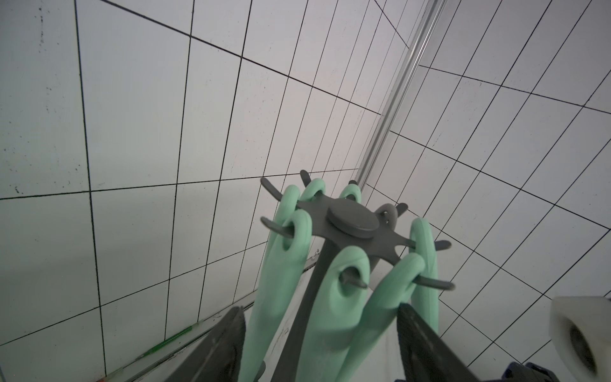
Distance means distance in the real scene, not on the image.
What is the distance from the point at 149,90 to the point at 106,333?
1.068 ft

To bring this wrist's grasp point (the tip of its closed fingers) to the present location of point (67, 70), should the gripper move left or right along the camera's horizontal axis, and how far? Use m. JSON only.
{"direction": "left", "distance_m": 0.198}

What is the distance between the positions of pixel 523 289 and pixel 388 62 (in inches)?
21.89

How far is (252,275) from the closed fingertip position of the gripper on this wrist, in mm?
464

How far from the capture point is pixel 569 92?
0.393 meters

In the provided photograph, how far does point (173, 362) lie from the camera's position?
350 mm

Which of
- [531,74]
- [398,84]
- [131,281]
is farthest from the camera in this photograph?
[398,84]

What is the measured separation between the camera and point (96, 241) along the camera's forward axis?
245 millimetres

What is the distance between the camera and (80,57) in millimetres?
173

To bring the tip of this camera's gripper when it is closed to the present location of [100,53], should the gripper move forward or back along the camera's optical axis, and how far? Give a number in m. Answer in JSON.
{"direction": "forward", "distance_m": 0.084}

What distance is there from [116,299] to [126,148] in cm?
21.0

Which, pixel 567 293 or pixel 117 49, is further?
pixel 567 293

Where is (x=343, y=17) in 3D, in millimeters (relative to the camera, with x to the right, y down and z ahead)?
(43, -259, 340)

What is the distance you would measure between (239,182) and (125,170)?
147 mm

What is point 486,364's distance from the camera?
0.524 metres

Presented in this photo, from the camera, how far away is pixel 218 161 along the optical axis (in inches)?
12.15

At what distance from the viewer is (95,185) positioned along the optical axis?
8.69 inches

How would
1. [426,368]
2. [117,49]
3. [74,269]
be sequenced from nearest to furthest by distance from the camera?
[426,368]
[117,49]
[74,269]

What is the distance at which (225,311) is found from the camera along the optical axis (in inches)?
18.84

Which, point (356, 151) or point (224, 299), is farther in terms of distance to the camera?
point (356, 151)

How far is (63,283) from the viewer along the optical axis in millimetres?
241

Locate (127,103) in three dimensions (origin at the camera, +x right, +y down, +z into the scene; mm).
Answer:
(-182, -80, 207)

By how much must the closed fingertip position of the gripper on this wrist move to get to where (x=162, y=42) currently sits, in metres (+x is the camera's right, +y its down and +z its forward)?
(-0.146, -0.183, 0.107)

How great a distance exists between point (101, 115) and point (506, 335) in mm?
797

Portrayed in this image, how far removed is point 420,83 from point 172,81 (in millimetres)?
540

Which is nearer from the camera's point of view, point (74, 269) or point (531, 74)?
point (74, 269)

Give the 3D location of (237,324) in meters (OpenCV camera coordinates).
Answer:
(-0.032, 0.050, 0.087)
